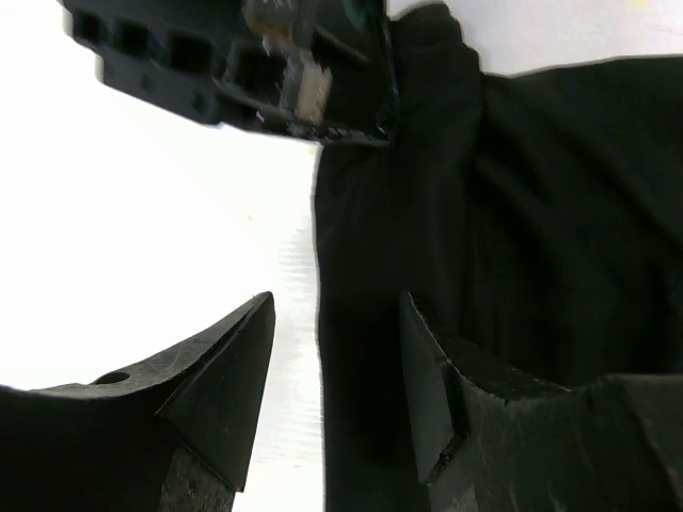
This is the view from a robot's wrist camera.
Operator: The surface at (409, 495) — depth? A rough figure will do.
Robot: The camera sees the surface at (409, 495) at a depth of 0.15 m.
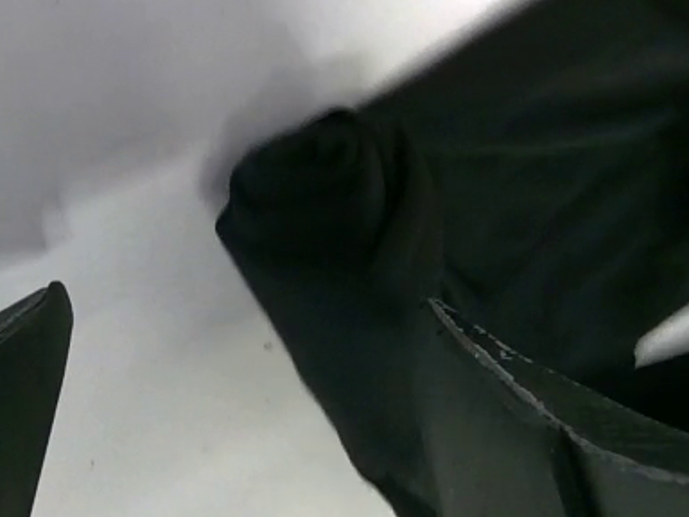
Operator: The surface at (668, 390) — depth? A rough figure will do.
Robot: The camera sees the surface at (668, 390) at a depth of 0.23 m.
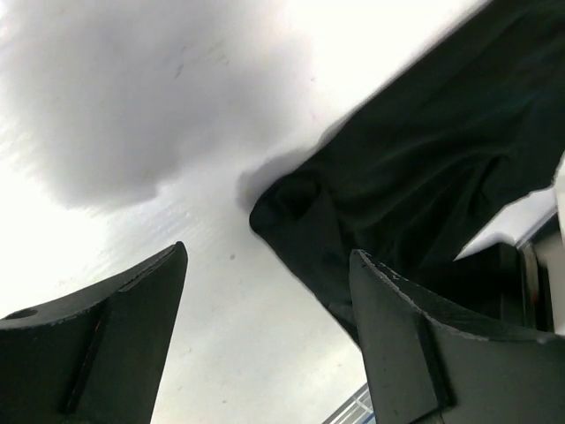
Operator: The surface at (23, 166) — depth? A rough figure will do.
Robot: The camera sees the surface at (23, 166) at a depth of 0.14 m.
